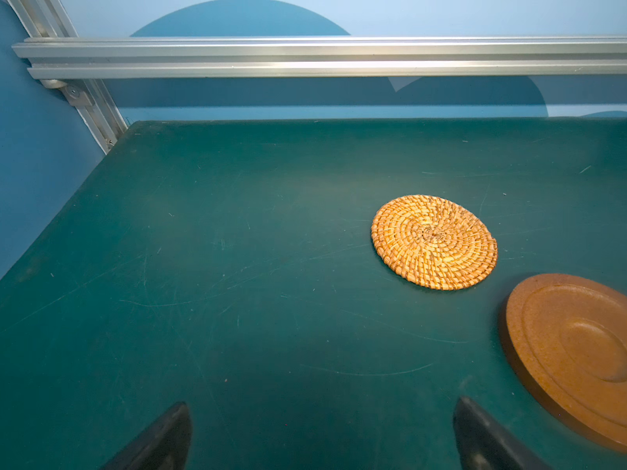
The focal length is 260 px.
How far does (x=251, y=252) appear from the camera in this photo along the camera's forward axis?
0.745 feet

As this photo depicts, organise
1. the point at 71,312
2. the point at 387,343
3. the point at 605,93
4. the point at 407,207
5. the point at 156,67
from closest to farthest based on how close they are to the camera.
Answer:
the point at 387,343 → the point at 71,312 → the point at 407,207 → the point at 156,67 → the point at 605,93

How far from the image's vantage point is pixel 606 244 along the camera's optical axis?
22.8 cm

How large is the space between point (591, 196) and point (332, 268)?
0.935ft

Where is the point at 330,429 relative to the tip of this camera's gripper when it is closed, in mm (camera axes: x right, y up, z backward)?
(8, -43, -51)

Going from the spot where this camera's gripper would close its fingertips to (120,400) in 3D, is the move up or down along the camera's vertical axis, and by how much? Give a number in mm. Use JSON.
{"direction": "down", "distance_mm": 34}

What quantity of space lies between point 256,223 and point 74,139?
11.22 inches

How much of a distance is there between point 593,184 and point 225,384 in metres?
0.404

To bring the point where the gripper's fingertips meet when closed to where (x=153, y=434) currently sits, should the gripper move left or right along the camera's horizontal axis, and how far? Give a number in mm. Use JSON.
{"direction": "left", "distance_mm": 48}

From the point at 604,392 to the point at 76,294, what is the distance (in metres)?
0.361

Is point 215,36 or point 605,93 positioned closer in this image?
point 215,36

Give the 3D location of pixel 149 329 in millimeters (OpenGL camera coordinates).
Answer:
(-115, -62, -183)

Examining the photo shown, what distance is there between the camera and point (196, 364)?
0.166 meters

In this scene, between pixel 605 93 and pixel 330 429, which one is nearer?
pixel 330 429

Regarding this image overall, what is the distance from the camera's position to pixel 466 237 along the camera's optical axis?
0.229 meters

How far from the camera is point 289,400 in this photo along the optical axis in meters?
0.151

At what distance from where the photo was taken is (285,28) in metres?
0.328

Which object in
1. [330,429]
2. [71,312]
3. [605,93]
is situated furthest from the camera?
[605,93]

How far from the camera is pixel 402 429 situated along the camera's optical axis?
139 mm

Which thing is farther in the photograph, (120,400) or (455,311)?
(455,311)

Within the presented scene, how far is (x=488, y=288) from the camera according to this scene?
20.0 cm

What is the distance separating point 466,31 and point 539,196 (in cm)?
20.3

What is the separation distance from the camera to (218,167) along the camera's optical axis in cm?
31.1

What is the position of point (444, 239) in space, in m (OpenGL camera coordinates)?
(0.116, -0.005, -0.229)

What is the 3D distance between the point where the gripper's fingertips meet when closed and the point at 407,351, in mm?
100

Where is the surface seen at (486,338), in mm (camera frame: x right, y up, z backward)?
(119, -67, -173)

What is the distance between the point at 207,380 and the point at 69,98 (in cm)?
37.8
